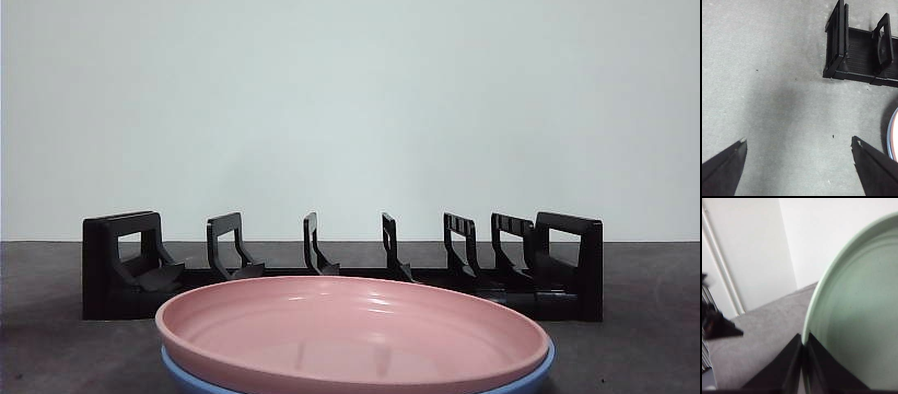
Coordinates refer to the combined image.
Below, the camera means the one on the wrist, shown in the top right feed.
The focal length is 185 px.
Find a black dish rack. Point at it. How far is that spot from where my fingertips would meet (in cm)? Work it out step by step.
Where the fingertips would meet: at (801, 142), depth ≈ 12.3 cm
Black dish rack: at (870, 52), depth ≈ 39.7 cm
Ahead = object depth − fingertip depth = 39.7 − 12.3 = 27.4 cm
Right of the fingertips ≈ 14.8 cm
Down from the fingertips ≈ -12.6 cm
Straight-line distance = √(ahead² + right² + down²) = √(27.4² + 14.8² + (-12.6)²) = 33.6 cm
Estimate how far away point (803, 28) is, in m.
0.391
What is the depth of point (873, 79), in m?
0.367
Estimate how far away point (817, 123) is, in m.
0.330
